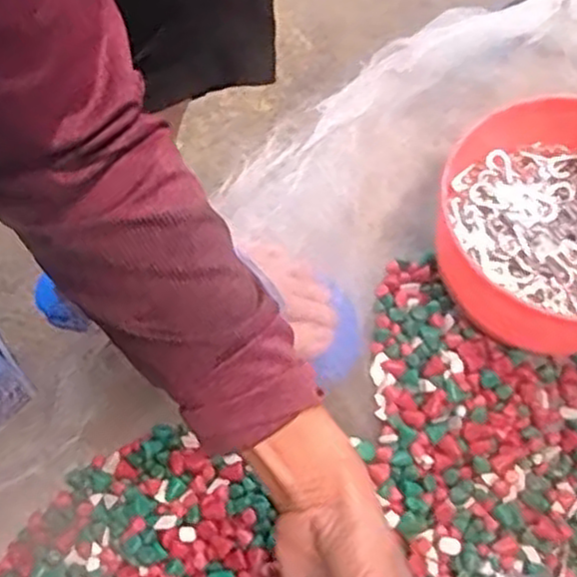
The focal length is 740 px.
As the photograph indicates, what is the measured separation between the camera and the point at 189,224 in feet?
1.122

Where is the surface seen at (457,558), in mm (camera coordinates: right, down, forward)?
(110, 178, 494)

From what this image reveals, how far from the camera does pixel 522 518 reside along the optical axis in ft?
1.692

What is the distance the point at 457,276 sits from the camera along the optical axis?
53.6 centimetres

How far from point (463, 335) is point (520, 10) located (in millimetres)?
277

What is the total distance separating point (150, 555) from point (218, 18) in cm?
33.3

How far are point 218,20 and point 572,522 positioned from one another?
15.91 inches

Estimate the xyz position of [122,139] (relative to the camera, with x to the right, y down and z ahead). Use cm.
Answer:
(-7.3, -6.4, 32.0)

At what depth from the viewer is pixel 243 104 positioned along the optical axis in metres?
0.856

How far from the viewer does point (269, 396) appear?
0.358 m

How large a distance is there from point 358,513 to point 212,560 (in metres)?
0.167

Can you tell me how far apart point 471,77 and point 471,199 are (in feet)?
0.584

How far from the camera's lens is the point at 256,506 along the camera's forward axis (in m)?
0.494

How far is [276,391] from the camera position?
35.9cm

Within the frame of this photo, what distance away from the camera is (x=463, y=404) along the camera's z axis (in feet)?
1.815

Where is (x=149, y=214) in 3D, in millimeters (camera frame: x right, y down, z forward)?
(-64, -33, 333)

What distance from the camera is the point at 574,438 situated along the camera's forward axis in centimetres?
55.4

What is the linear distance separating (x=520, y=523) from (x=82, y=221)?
0.359 meters
